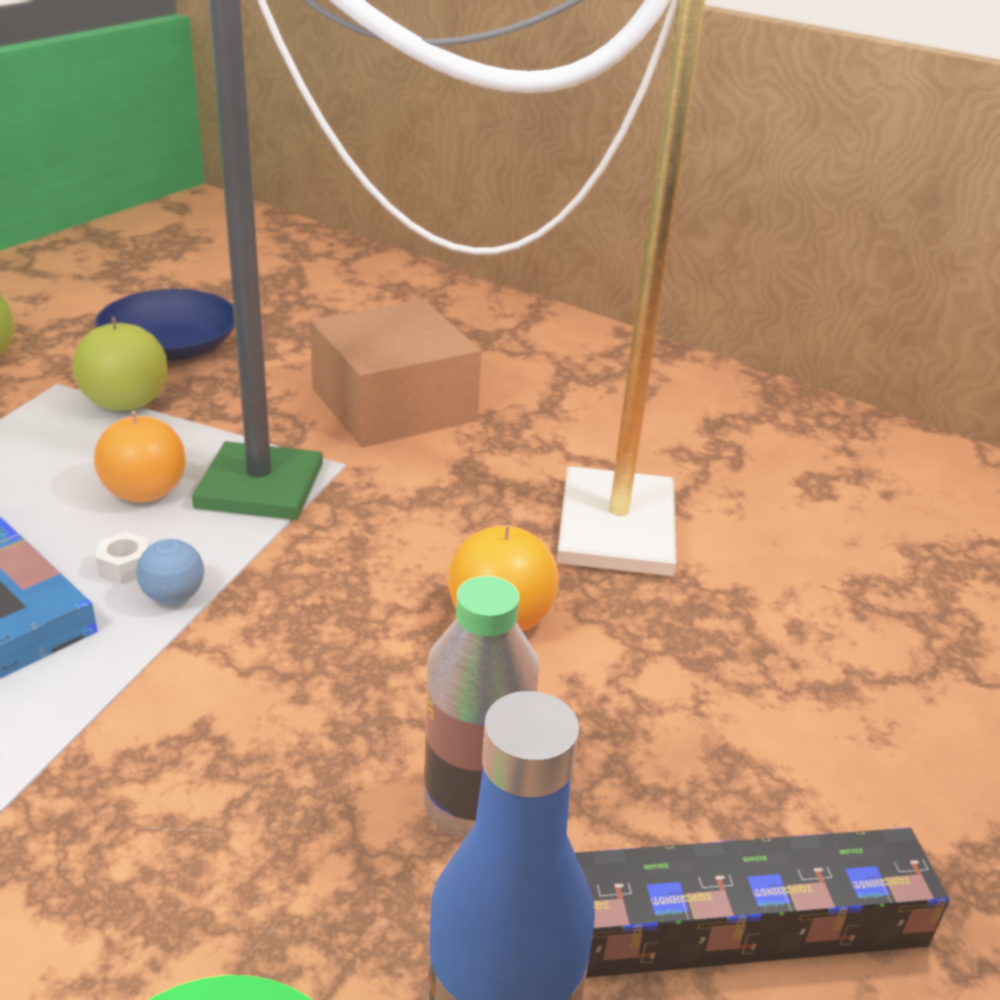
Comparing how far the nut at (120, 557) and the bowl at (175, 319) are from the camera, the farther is the bowl.
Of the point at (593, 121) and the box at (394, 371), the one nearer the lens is the box at (394, 371).
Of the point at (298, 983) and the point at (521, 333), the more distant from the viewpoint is the point at (521, 333).
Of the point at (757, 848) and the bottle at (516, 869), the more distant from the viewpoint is the point at (757, 848).
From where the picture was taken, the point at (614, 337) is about 112.1 centimetres away.
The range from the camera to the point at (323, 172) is 128.9 centimetres.
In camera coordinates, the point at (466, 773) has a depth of 58.2 centimetres.
